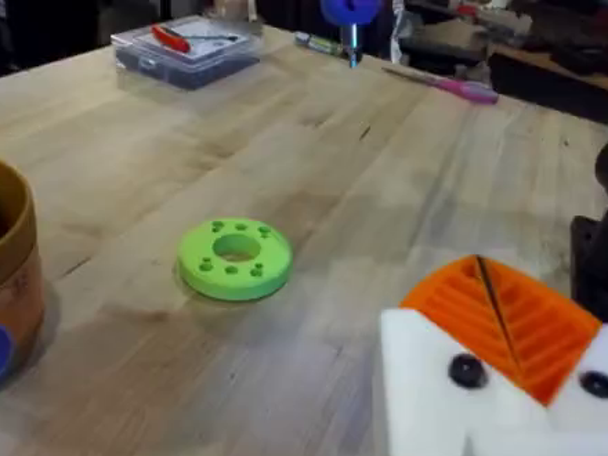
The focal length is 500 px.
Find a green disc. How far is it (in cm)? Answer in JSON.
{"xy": [235, 253], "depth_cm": 42.4}
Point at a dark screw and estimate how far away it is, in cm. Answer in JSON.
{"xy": [467, 375], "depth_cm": 10.9}
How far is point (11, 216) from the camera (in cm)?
31.1
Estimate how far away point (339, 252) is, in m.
0.457
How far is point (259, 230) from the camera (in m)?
0.429
